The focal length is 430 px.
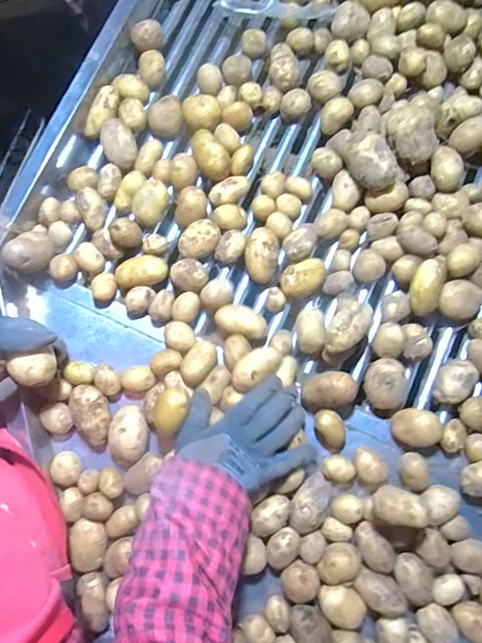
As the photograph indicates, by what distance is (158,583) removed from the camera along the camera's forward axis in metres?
0.380

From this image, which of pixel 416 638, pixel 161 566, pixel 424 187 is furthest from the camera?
pixel 424 187

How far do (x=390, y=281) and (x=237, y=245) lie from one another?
0.222 m

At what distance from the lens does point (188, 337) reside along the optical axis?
1.814 ft

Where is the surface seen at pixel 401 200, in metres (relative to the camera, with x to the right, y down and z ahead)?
(0.215, -0.161, 0.569)

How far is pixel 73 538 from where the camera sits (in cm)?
51.0

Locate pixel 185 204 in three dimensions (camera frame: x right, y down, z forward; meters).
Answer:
(-0.076, -0.159, 0.577)

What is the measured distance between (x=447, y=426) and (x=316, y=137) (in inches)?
17.29

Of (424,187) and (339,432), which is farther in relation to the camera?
(424,187)

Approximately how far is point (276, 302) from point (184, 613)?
1.172 feet

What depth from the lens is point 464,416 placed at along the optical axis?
531 mm

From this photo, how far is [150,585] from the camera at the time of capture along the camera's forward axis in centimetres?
38.1

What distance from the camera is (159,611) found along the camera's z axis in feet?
1.206

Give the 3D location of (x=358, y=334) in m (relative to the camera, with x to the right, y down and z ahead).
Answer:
(0.143, 0.016, 0.517)

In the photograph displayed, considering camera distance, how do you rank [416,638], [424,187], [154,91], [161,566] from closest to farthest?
[161,566]
[416,638]
[424,187]
[154,91]

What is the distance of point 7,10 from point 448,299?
27.16 inches

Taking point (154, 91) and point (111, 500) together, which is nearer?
point (111, 500)

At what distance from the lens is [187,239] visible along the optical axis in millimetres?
566

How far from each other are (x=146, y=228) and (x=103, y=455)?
31.6cm

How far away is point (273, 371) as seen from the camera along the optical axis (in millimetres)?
515

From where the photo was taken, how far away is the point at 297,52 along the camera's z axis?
2.086 feet

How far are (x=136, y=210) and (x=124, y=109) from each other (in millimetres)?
153
